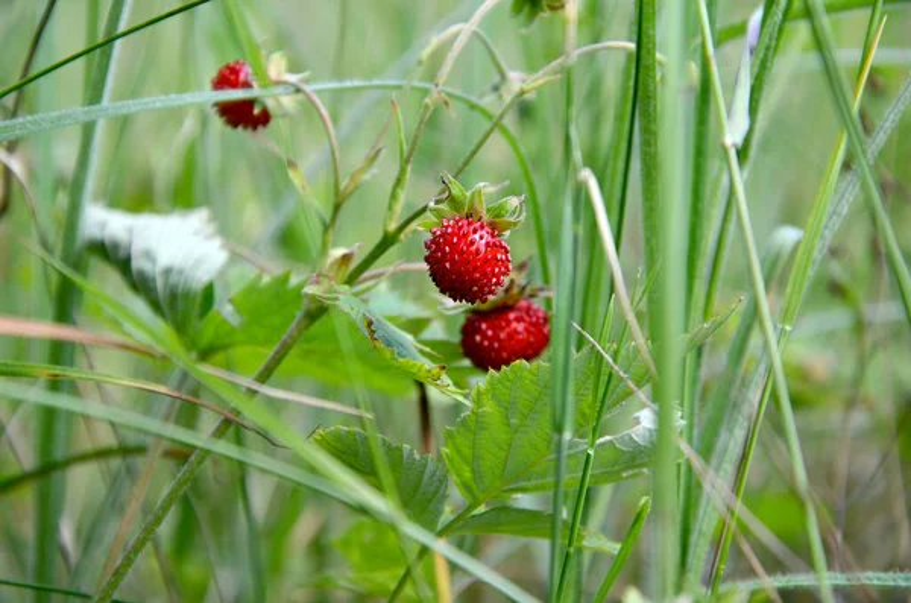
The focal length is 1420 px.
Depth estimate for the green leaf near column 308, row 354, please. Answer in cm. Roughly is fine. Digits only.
23
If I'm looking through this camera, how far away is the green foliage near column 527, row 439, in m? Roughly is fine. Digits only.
0.18
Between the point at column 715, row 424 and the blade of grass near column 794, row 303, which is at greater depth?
point at column 715, row 424
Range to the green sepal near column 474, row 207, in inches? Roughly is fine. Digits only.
7
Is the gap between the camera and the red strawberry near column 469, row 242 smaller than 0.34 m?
Yes
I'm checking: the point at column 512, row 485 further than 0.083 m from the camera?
Yes
